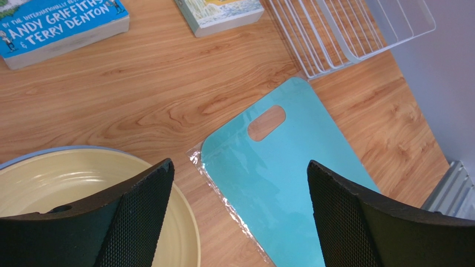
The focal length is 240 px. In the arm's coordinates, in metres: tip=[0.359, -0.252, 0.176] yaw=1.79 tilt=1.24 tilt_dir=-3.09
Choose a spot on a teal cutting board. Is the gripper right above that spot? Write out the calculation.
Teal cutting board: at (256, 170)
Going straight down, the gripper lands at: (181, 190)
Error right in the image ≈ 0.105 m
Error up in the image ≈ 0.034 m
Image right, in the arm's axes = (cos(yaw), sin(yaw)) = (cos(1.79), sin(1.79)) = (-0.217, 0.976)
Image up, in the arm's axes = (-sin(yaw), cos(yaw)) = (-0.976, -0.217)
Move = error right * image right + error up * image up = 0.105 * (-0.217, 0.976) + 0.034 * (-0.976, -0.217) = (-0.056, 0.095) m
Goal = tip + move = (0.359, -0.252) + (-0.056, 0.095) = (0.303, -0.157) m
Length of the move = sqrt((-0.056)^2 + 0.095^2) = 0.110 m
Lined up (within 0.02 m)? 0.110 >= 0.02, so no
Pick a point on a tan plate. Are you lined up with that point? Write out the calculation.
Tan plate: at (55, 178)
Going straight down, the gripper lands at: (181, 190)
Error right in the image ≈ -0.125 m
Error up in the image ≈ 0.002 m
Image right, in the arm's axes = (cos(yaw), sin(yaw)) = (cos(1.79), sin(1.79)) = (-0.217, 0.976)
Image up, in the arm's axes = (-sin(yaw), cos(yaw)) = (-0.976, -0.217)
Move = error right * image right + error up * image up = -0.125 * (-0.217, 0.976) + 0.002 * (-0.976, -0.217) = (0.025, -0.122) m
Goal = tip + move = (0.359, -0.252) + (0.025, -0.122) = (0.384, -0.374) m
Length of the move = sqrt(0.025^2 + (-0.122)^2) = 0.125 m
Lined up (within 0.02 m)? 0.125 >= 0.02, so no
